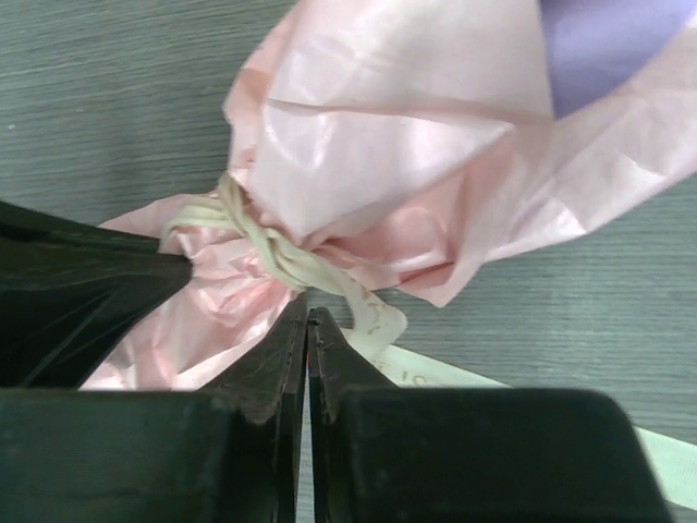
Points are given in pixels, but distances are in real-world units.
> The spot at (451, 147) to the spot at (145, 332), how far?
approx. 0.138 meters
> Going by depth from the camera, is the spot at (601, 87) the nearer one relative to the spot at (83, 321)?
yes
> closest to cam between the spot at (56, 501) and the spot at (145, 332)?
the spot at (56, 501)
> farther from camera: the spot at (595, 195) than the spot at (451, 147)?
yes
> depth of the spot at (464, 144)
approx. 0.138 meters
